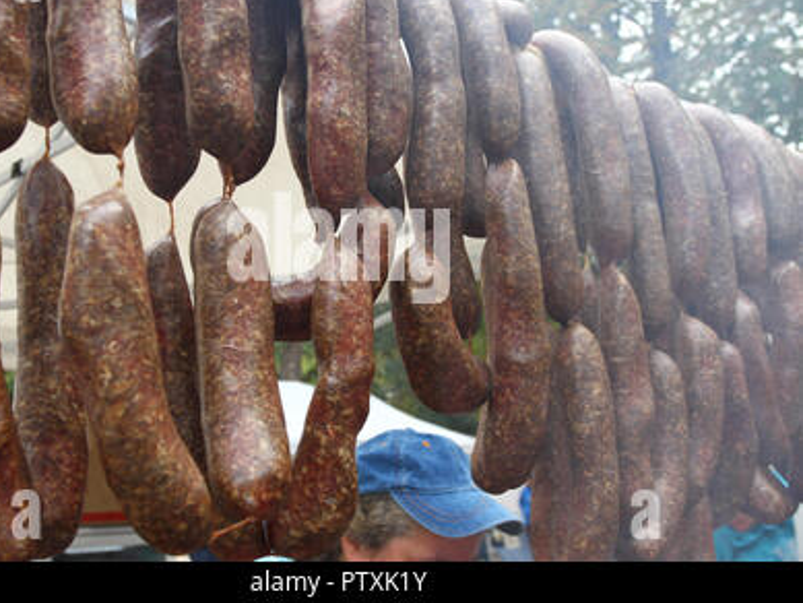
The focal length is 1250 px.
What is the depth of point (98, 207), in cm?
96.9
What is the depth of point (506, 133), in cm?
117.3
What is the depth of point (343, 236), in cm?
105.7
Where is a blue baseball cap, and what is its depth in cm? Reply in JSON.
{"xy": [430, 484], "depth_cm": 161.8}
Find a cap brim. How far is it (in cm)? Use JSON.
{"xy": [457, 513], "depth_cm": 157.2}
